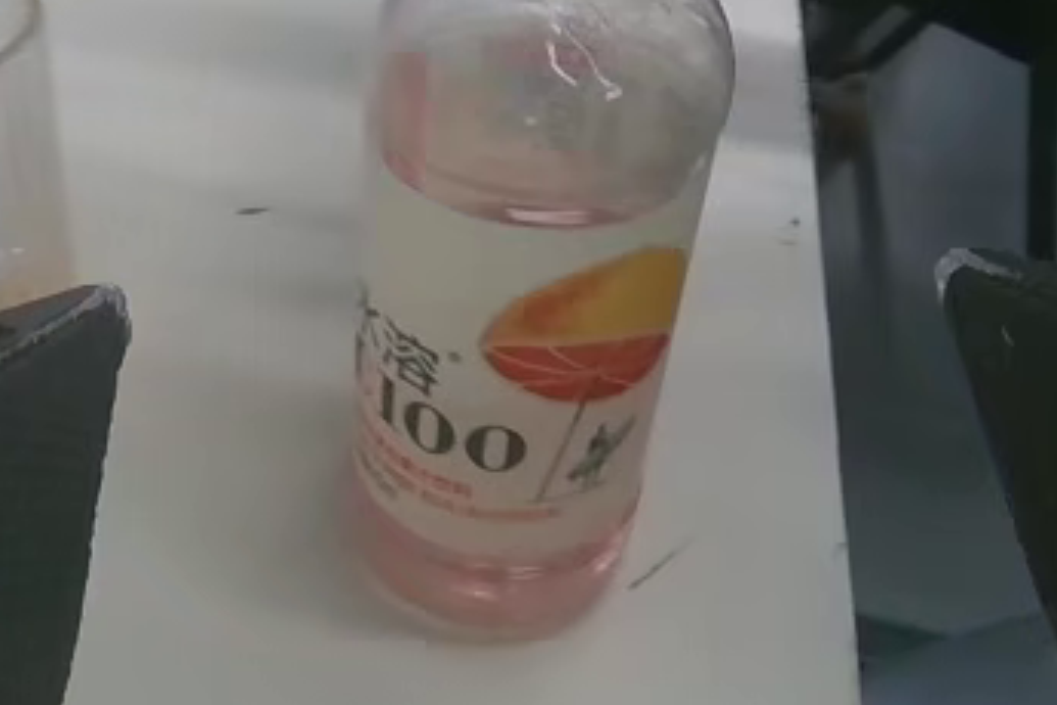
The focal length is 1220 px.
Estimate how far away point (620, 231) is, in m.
0.195
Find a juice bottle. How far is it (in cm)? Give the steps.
Position in the image: (553, 93)
Edges: (381, 48), (727, 99)
Apparent span = √((727 - 381)² + (99 - 48)²) = 350 px
Actual span ≈ 5.7 cm
Depth = focal length × actual span / apparent span = 1220 × 5.7 / 350 = 19.9 cm
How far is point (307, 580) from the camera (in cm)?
25.3
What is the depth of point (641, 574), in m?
0.261
